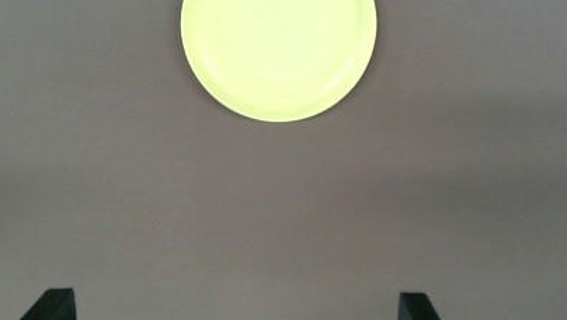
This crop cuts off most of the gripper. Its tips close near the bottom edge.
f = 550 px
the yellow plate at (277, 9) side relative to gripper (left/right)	right
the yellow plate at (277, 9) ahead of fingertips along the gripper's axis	14.9 in
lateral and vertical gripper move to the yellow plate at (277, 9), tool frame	right 0.5 in; up 4.4 in
